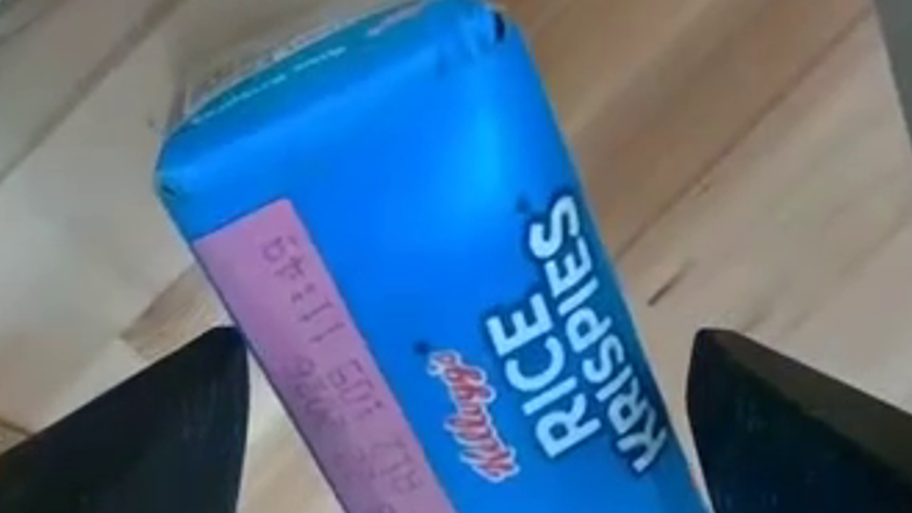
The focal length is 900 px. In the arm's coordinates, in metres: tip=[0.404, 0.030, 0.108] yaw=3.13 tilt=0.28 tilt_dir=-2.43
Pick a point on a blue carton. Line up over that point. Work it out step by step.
Blue carton: at (436, 336)
Spot straight below the gripper: (471, 366)
Offset right in the image ≈ -0.008 m
Offset up in the image ≈ 0.009 m
Image right, in the arm's axes = (cos(yaw), sin(yaw)) = (cos(3.13), sin(3.13)) = (-1.000, 0.012)
Image up, in the arm's axes = (-sin(yaw), cos(yaw)) = (-0.012, -1.000)
Move = offset right * image right + offset up * image up = -0.008 * (-1.000, 0.012) + 0.009 * (-0.012, -1.000) = (0.008, -0.009) m
New position = tip + move = (0.404, 0.030) + (0.008, -0.009) = (0.412, 0.021) m
Length of the move = sqrt(0.008^2 + (-0.009)^2) = 0.012 m
Lined up to begin with (within 0.02 m)? 0.012 < 0.02, so yes
